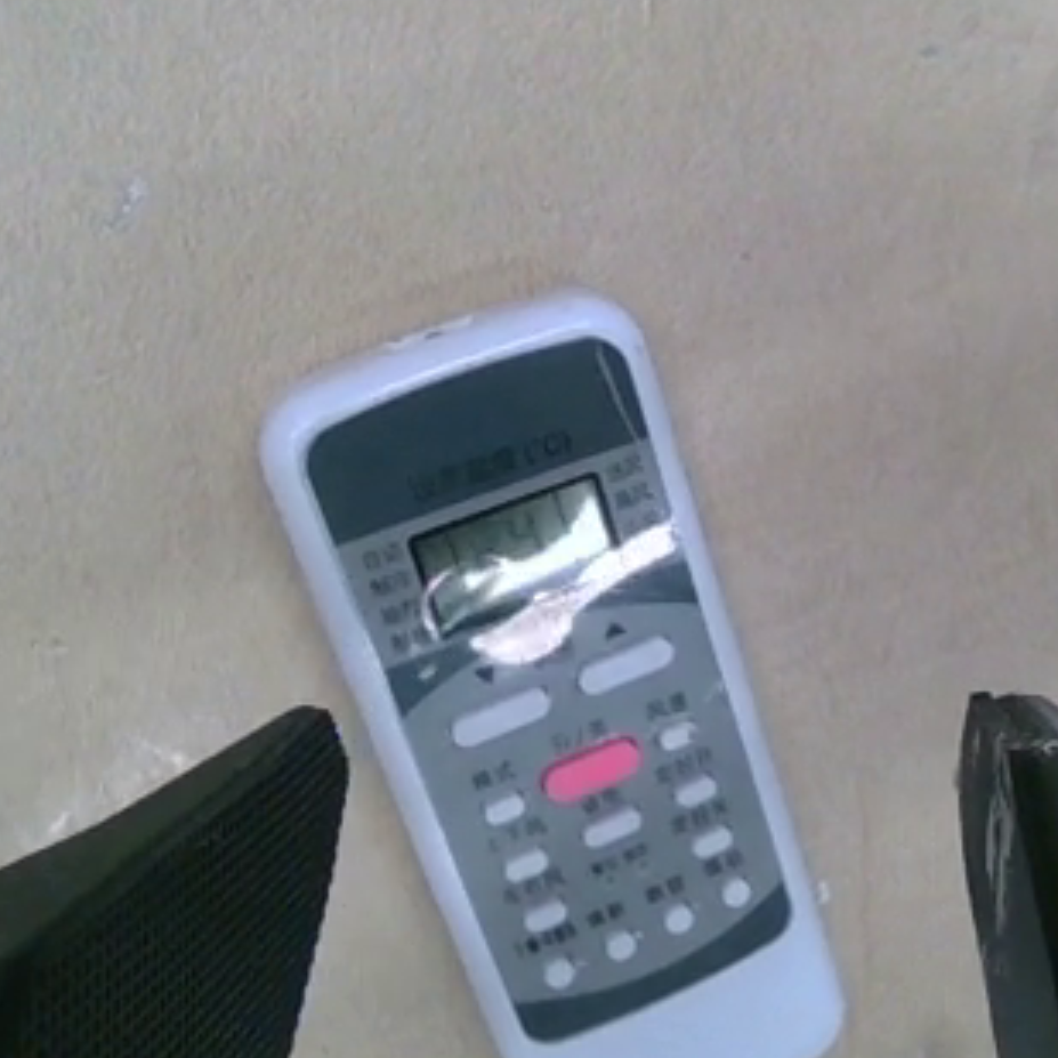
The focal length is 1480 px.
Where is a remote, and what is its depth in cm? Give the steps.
Location: (467, 457)
Opposite edges: (394, 793), (740, 661)
Size in the image = sqrt((740 - 394)^2 + (793 - 661)^2) = 370 px
True size ≈ 5.2 cm
Distance from the camera = focal length * true size / size in the image = 1480 * 5.2 / 370 = 20.8 cm
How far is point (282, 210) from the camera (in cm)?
19.7
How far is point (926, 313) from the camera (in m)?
0.233
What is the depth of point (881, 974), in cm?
26.0
